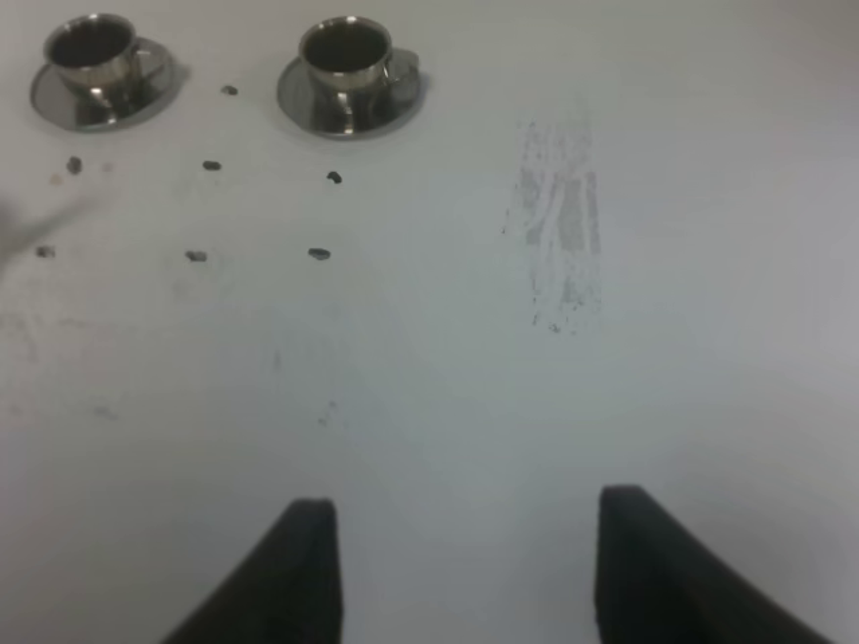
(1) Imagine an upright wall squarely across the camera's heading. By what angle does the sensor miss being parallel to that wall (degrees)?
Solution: 54
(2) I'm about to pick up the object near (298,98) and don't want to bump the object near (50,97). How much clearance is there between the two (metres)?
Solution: 0.070
